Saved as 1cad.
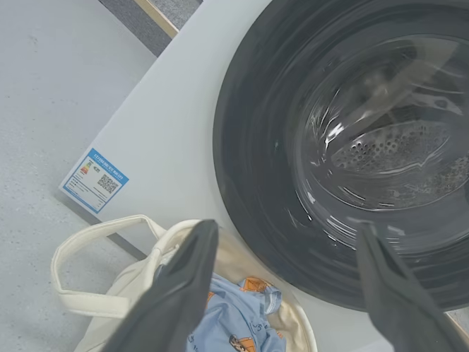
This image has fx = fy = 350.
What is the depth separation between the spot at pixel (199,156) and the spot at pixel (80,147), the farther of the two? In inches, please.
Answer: 8.1
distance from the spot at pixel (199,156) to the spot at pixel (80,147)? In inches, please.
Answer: 12.1
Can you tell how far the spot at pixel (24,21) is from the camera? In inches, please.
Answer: 29.9
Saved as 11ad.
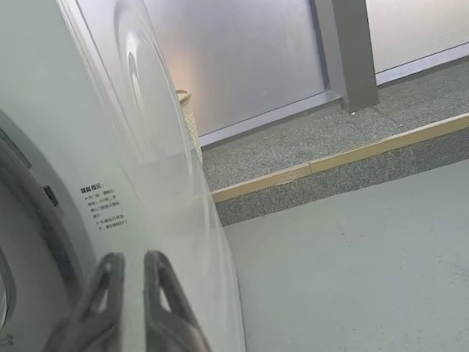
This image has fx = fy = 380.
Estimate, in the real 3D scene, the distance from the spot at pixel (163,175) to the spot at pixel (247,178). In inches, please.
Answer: 21.9
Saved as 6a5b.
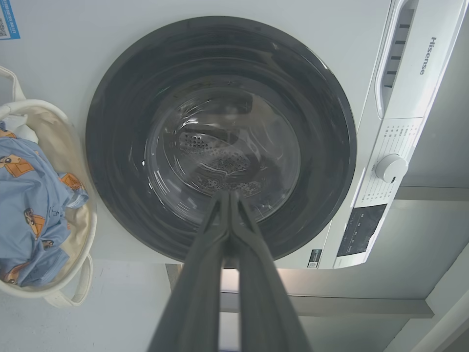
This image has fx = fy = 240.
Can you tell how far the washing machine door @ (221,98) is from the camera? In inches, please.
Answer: 15.4
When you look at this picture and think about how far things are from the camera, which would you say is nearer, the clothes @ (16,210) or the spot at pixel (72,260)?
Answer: clothes @ (16,210)
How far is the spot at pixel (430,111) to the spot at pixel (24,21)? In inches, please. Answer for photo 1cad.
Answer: 30.6
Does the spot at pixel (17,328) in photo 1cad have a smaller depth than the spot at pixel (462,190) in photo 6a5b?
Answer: Yes.
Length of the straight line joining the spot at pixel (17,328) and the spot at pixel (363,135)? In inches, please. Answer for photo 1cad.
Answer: 19.2
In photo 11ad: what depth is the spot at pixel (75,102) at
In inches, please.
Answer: 10.7
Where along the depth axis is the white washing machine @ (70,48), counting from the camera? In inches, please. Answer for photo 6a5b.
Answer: 13.5
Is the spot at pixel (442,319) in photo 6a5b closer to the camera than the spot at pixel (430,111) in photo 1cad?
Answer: No.
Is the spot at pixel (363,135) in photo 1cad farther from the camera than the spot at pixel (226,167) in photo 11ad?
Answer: No.
